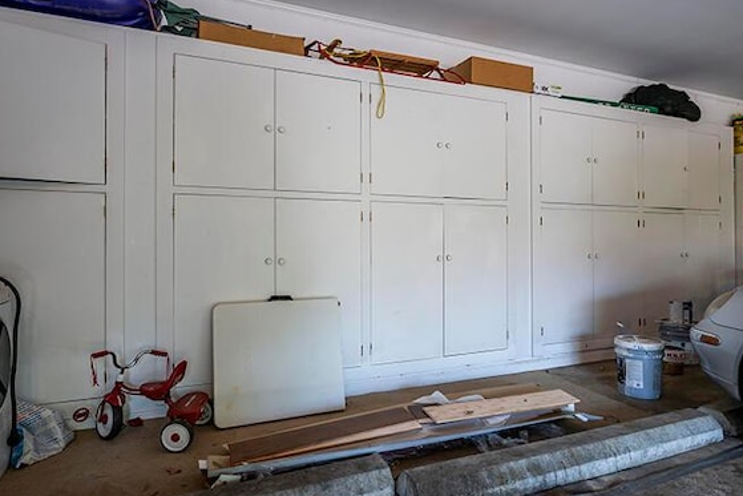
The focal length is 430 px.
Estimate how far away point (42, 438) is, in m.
2.035
